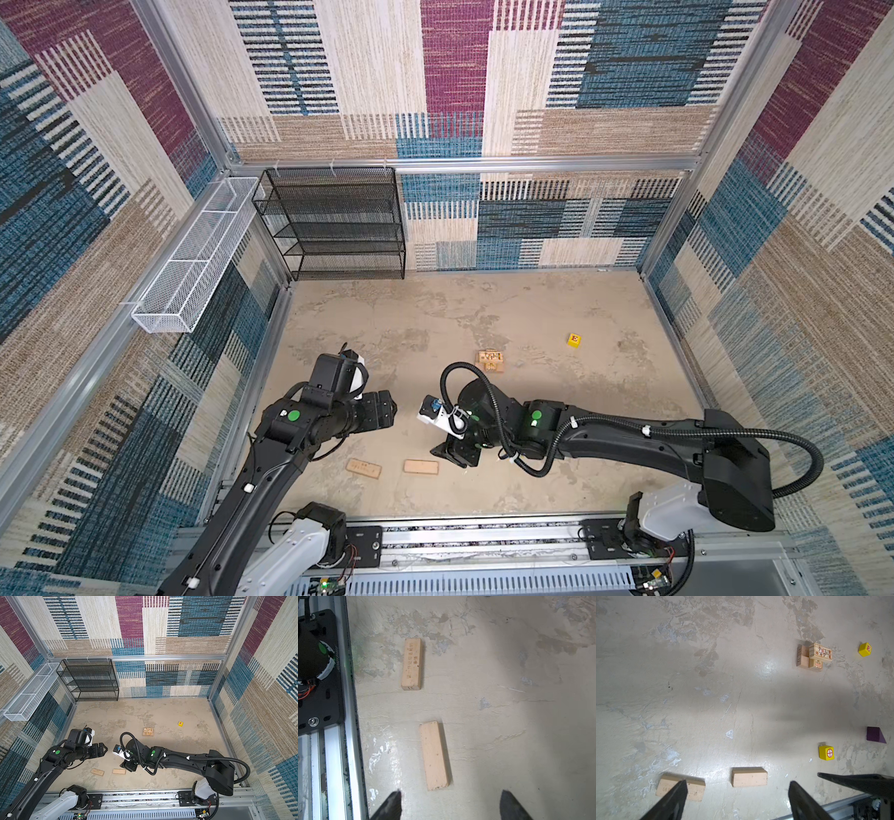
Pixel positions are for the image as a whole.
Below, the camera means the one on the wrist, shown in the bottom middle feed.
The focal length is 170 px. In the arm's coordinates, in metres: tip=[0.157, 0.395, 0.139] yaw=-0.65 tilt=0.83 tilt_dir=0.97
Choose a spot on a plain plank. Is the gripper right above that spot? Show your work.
Plain plank: at (435, 755)
Where the gripper would land: (455, 788)
Offset right in the image ≈ -0.022 m
Offset up in the image ≈ 0.034 m
Image right, in the arm's axes = (cos(yaw), sin(yaw)) = (cos(-0.65), sin(-0.65)) = (0.796, -0.605)
Image up, in the arm's axes = (-sin(yaw), cos(yaw)) = (0.605, 0.796)
Move = offset right × image right + offset up × image up = -0.022 × (0.796, -0.605) + 0.034 × (0.605, 0.796) = (0.003, 0.040) m
Target = tip + move = (0.157, 0.395) + (0.003, 0.040) = (0.160, 0.435) m
Distance to move = √(0.003² + 0.040²) = 0.040 m
Lined up (within 0.02 m)? 0.040 ≥ 0.02, so no
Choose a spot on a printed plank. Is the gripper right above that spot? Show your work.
Printed plank: at (412, 664)
Where the gripper would land: (455, 788)
Offset right in the image ≈ -0.059 m
Offset up in the image ≈ 0.155 m
Image right, in the arm's axes = (cos(yaw), sin(yaw)) = (cos(-0.65), sin(-0.65)) = (0.796, -0.605)
Image up, in the arm's axes = (-sin(yaw), cos(yaw)) = (0.605, 0.796)
Move = offset right × image right + offset up × image up = -0.059 × (0.796, -0.605) + 0.155 × (0.605, 0.796) = (0.047, 0.159) m
Target = tip + move = (0.157, 0.395) + (0.047, 0.159) = (0.204, 0.554) m
Distance to move = √(0.047² + 0.159²) = 0.166 m
Lined up (within 0.02 m)? 0.166 ≥ 0.02, so no
